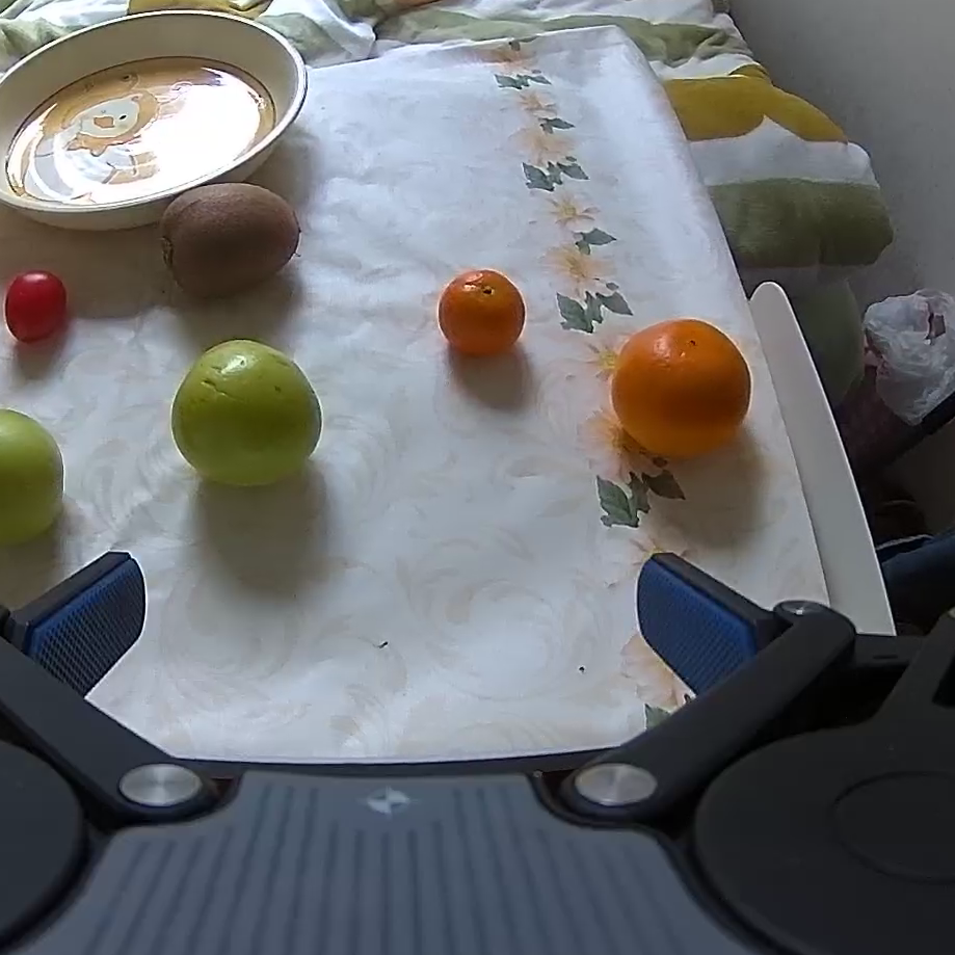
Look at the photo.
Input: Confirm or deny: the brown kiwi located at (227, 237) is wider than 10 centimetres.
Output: No.
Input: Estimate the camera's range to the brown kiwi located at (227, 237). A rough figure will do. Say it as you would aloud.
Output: Thirty-two centimetres.
